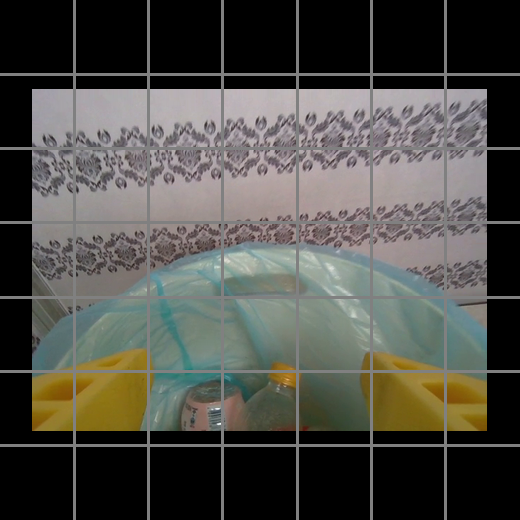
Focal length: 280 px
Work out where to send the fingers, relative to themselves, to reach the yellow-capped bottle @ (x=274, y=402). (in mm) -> right by 16mm; down by 158mm; forward by 106mm
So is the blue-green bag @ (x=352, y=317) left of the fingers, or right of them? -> right
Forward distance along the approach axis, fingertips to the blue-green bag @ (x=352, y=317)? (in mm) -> 125mm
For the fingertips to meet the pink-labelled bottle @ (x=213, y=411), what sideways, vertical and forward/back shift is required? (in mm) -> left by 42mm; down by 180mm; forward by 112mm
